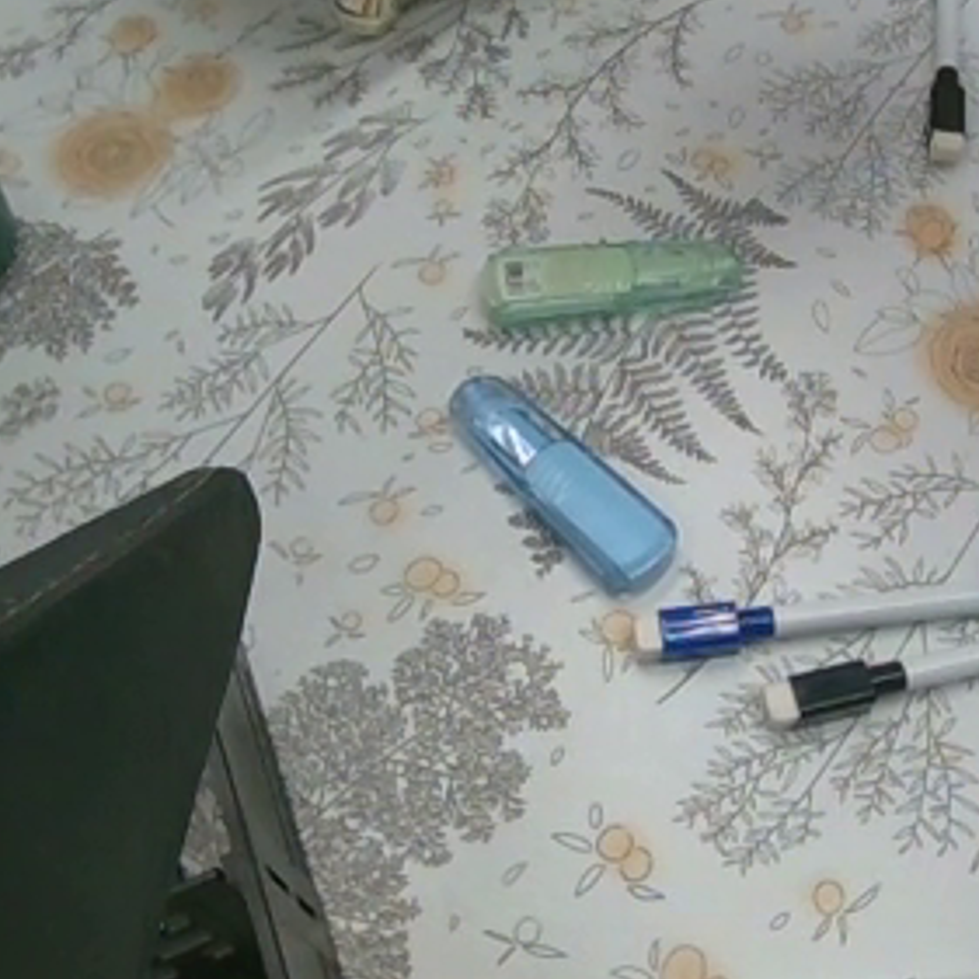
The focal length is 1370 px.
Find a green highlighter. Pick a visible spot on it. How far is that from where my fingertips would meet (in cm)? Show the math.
Where the fingertips would meet: at (649, 505), depth ~ 14.9 cm
Green highlighter: at (531, 283), depth ~ 44.5 cm
Forward = object depth - fingertip depth = 44.5 - 14.9 = 29.6 cm
Right of the fingertips ~ -4.1 cm
Down from the fingertips ~ -3.6 cm
Straight-line distance = sqrt(forward**2 + right**2 + down**2) = sqrt(29.6**2 + (-4.1)**2 + (-3.6)**2) = 30.1 cm
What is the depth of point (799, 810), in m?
0.373
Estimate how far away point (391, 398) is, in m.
0.435
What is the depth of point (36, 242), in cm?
46.1
